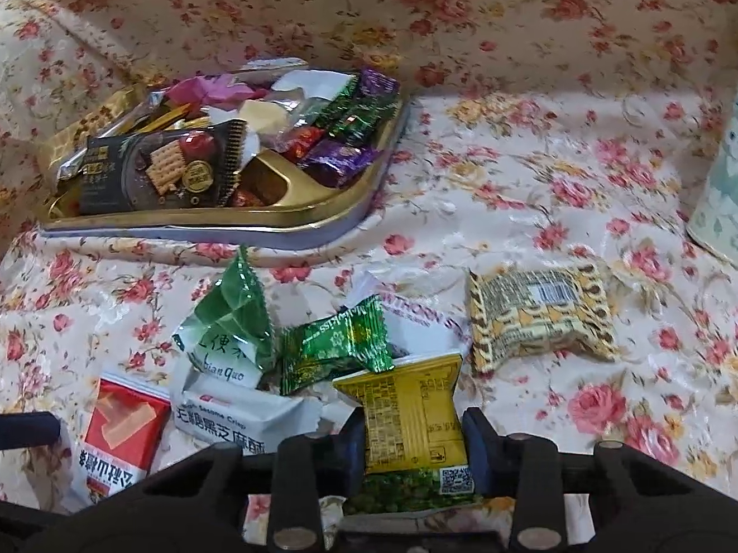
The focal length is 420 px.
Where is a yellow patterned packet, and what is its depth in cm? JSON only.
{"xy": [541, 315], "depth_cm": 18.1}
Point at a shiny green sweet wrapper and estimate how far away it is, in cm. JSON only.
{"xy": [338, 349], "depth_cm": 17.4}
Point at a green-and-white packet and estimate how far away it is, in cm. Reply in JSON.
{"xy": [231, 326], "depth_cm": 16.9}
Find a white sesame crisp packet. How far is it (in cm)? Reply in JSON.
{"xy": [243, 421], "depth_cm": 14.5}
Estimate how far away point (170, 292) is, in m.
0.218
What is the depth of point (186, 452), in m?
0.163
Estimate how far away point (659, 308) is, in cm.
20.1
